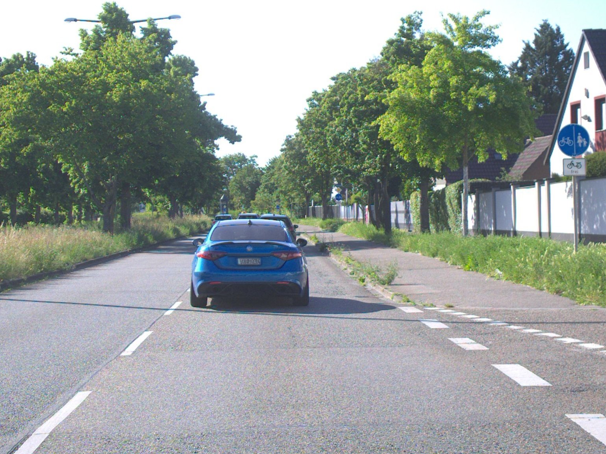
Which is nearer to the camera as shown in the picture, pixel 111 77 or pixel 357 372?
pixel 357 372

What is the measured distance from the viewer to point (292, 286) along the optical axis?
19977 mm

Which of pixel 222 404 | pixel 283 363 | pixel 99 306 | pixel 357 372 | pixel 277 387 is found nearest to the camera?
pixel 222 404

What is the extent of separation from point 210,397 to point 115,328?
7220mm

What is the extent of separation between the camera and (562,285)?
22.5 metres

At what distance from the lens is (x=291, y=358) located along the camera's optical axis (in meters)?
13.6

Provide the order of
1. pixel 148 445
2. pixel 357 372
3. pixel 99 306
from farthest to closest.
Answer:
pixel 99 306 → pixel 357 372 → pixel 148 445

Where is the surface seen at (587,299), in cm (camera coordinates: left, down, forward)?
(-433, 109, 2063)

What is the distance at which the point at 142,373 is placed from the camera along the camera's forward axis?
12427 millimetres

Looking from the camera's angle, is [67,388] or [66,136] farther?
[66,136]

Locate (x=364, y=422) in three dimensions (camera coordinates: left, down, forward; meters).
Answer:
(-0.42, 1.33, 9.26)

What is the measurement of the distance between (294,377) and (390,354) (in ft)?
7.66

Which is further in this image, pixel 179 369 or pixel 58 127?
pixel 58 127

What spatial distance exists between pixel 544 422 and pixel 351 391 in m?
2.20

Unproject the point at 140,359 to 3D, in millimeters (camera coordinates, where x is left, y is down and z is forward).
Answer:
(1654, 1342, 13759)

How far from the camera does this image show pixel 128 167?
58838mm

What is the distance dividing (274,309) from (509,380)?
32.8 ft

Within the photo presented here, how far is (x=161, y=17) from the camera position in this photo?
69361 mm

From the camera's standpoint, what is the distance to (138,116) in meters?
60.2

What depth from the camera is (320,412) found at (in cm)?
977

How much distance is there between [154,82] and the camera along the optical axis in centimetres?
5789

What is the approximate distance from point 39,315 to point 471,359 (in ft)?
29.6

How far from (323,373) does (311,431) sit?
310cm
